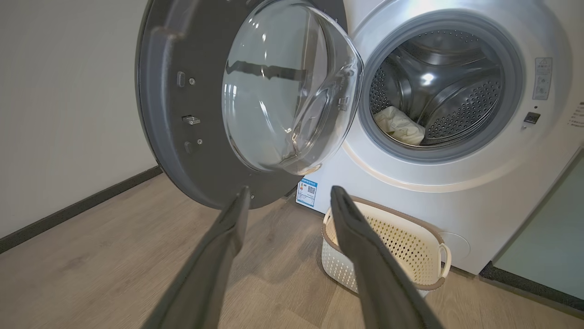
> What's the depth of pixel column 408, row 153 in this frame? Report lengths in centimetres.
59.3 cm
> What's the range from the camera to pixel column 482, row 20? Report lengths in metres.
0.402 m
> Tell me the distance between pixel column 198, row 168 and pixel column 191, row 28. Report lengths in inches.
6.5 in
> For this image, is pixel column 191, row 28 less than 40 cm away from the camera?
yes
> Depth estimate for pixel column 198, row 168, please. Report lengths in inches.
11.6 in
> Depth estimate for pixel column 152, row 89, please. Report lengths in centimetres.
22.5 cm
